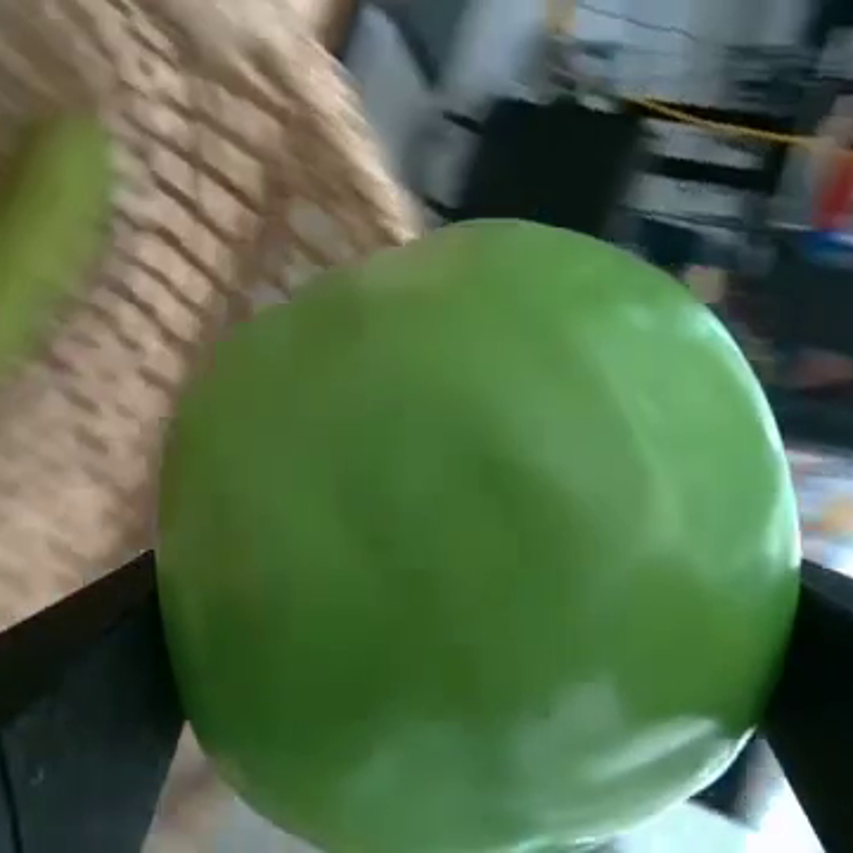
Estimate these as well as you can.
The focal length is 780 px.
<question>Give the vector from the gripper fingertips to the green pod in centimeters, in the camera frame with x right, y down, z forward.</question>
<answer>(-15.9, -9.9, 19.6)</answer>
